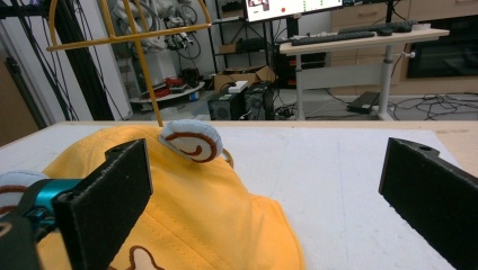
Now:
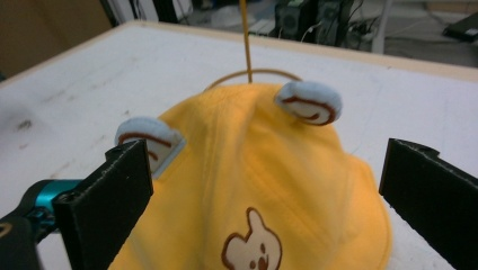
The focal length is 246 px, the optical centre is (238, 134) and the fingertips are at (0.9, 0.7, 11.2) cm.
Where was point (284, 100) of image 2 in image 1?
[167, 138]
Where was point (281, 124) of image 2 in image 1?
[174, 165]
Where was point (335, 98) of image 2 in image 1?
[208, 128]
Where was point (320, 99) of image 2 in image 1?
[194, 130]
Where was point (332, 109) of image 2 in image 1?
[209, 140]
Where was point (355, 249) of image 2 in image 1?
out of view
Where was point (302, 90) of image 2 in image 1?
[178, 125]
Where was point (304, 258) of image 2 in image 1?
out of view
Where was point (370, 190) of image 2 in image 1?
[281, 224]
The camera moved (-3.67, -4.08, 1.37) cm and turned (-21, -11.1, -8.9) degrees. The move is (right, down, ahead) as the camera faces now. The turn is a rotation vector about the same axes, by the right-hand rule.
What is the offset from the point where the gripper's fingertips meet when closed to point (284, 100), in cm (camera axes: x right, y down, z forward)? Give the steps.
Same point in image 1: (167, 138)
Lens distortion: small
Without the rotation = (167, 138) rotated by (21, 11.1, 8.9) degrees = (221, 38)
Parallax in x = 221 - 284 = -63 px
Pixels from centre = 221 - 238 = -17 px
Depth = (focal length * move right - pixels from centre * move ahead) / parallax = (246 * (-3.67) - (-17) * 1.37) / (-63) = (-902.82 - (-23.29)) / (-63) = -879.53 / (-63) = 14.0 cm
Right of the camera = (x - centre x) * depth / focal length = (284 - 238) * 14.0 / 246 = 2.6 cm
Down from the camera = (y - centre y) * depth / focal length = (100 - 134) * 14.0 / 246 = -1.9 cm
Offset = (right, down, depth) - fingertips = (2.6, -1.9, 14.0) - (0.9, 0.7, 11.2) = (1.7, -2.6, 2.8) cm
Between the fingers? no
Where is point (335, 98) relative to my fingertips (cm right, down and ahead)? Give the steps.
Same point in image 1: (208, 128)
Lens distortion: small
Without the rotation = (208, 128) rotated by (21, 11.1, 8.9) degrees = (265, 32)
Parallax in x = 265 - 335 = -70 px
Pixels from centre = 265 - 238 = 27 px
Depth = (focal length * move right - pixels from centre * move ahead) / parallax = (246 * (-3.67) - 27 * 1.37) / (-70) = (-902.82 - 36.99) / (-70) = -939.81 / (-70) = 13.4 cm
Right of the camera = (x - centre x) * depth / focal length = (335 - 238) * 13.4 / 246 = 5.3 cm
Down from the camera = (y - centre y) * depth / focal length = (98 - 134) * 13.4 / 246 = -2.0 cm
Offset = (right, down, depth) - fingertips = (5.3, -2.0, 13.4) - (0.9, 0.7, 11.2) = (4.4, -2.7, 2.2) cm
Between the fingers? no
